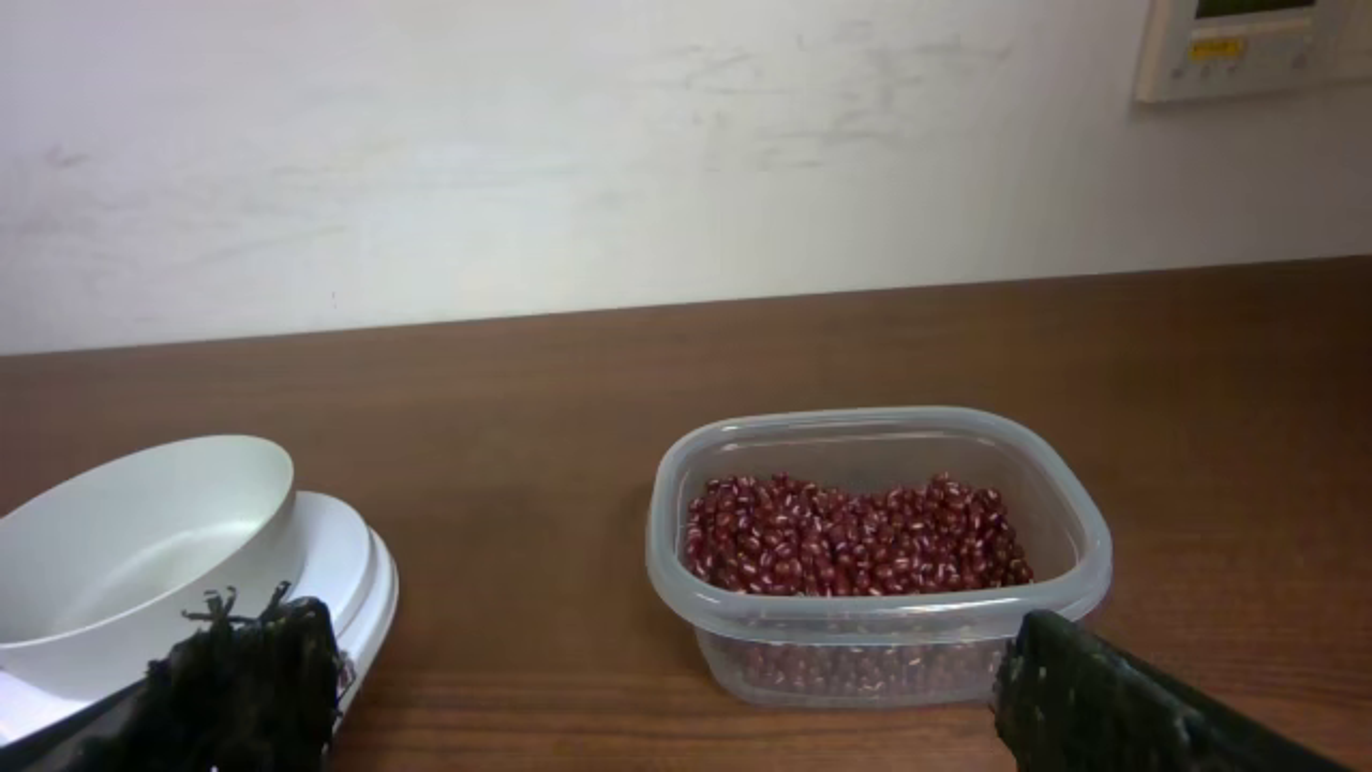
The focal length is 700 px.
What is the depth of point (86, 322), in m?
0.655
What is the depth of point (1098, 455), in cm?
38.8
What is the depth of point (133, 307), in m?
0.647
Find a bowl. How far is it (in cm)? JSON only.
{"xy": [897, 650], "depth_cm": 23.4}
